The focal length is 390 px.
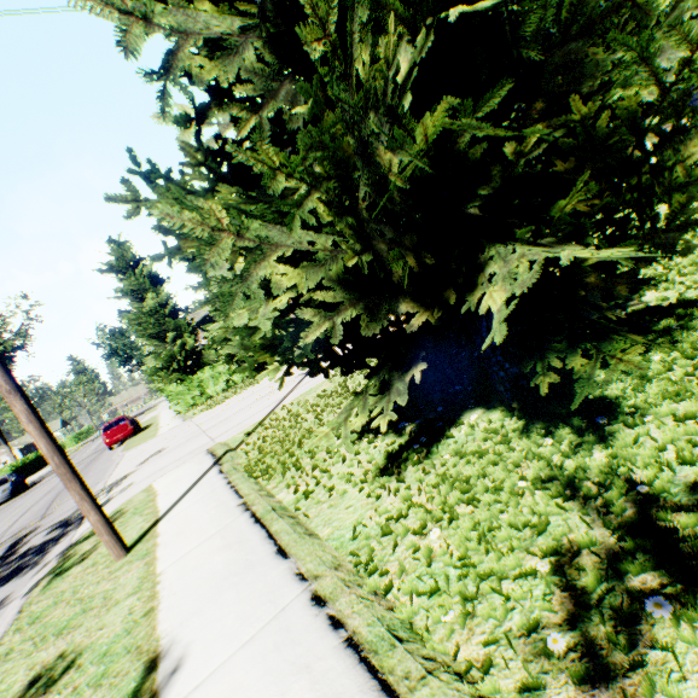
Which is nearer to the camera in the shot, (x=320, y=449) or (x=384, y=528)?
(x=384, y=528)

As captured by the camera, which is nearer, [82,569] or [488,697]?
[488,697]

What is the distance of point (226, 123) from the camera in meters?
4.00

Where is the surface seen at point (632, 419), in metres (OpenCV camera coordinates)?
(2.20, 0.55, 2.91)

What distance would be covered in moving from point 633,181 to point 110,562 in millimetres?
7467

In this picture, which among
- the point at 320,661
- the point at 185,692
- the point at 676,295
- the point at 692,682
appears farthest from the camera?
the point at 676,295

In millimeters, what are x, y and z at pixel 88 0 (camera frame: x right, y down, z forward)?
(-1327, -1781, 2045)

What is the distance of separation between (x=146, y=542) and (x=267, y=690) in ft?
13.7

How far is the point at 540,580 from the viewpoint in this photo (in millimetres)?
2094

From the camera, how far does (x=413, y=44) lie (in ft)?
8.09

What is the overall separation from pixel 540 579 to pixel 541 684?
1.92 feet

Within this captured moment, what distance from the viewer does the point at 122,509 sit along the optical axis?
8.21m

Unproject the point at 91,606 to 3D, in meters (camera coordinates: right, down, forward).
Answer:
(-2.93, 2.95, 4.49)

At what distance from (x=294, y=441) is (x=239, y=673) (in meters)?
4.60

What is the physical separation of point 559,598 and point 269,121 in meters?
4.10

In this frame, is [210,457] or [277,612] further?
[210,457]

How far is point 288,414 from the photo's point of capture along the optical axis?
373 inches

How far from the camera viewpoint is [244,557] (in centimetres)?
384

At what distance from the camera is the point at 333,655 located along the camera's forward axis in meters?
2.25

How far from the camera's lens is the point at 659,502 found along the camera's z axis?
2.22m

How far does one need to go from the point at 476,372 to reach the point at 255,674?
454cm

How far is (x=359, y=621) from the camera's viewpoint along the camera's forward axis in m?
2.38

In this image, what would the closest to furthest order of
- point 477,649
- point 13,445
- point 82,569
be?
point 477,649, point 82,569, point 13,445
